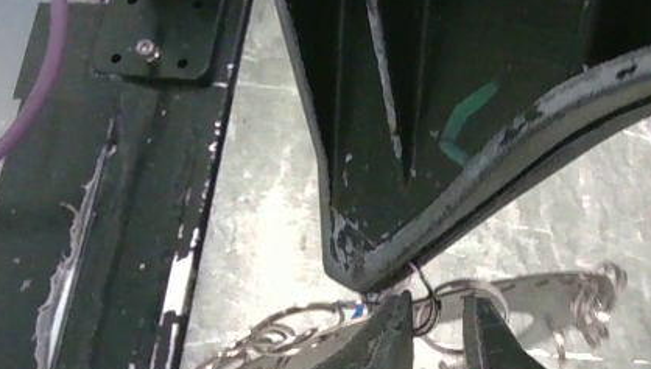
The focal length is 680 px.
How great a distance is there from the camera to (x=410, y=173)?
12.6cm

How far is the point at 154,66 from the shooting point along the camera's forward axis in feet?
1.399

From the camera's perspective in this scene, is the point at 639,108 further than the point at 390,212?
No

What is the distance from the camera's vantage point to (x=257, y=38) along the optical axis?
0.431 meters

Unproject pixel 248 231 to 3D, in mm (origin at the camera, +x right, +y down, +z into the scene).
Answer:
(-41, 26, 387)

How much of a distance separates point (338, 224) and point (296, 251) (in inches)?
9.19

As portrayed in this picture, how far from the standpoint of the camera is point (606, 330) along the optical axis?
32.6cm

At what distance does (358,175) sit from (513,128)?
0.155ft

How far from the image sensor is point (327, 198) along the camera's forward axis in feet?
0.480

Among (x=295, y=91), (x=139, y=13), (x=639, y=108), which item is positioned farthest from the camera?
(x=139, y=13)

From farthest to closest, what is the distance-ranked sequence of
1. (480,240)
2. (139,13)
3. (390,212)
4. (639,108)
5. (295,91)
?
(139,13) → (295,91) → (480,240) → (390,212) → (639,108)

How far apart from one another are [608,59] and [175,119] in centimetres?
35.6

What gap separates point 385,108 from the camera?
0.121 metres

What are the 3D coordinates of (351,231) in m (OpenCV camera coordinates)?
(0.006, 0.010, 0.143)

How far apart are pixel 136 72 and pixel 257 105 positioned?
73mm

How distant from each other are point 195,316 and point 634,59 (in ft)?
1.081

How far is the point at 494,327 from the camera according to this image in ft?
0.374

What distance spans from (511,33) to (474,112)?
15mm

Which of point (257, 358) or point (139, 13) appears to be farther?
point (139, 13)

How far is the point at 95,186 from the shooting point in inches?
16.15

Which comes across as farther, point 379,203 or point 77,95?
point 77,95

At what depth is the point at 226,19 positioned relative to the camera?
0.436m

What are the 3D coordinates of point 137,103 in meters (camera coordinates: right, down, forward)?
(-0.106, -0.046, 0.426)
